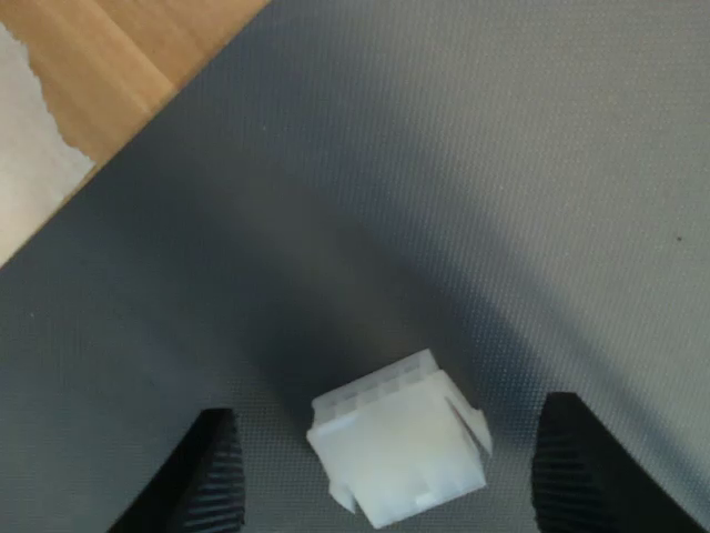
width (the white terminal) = 2.9 centimetres
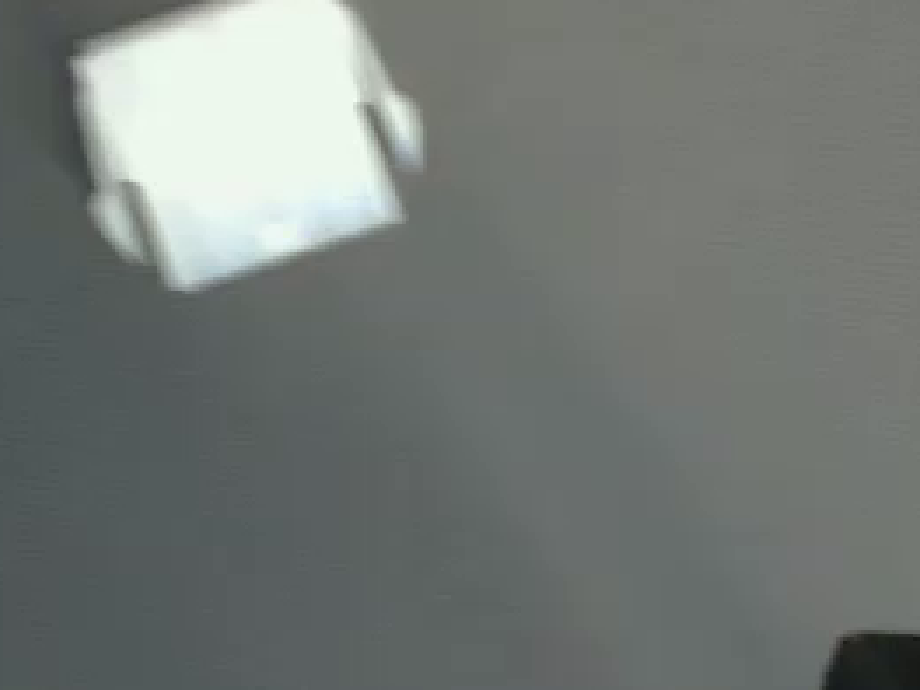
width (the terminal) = 3.1 centimetres
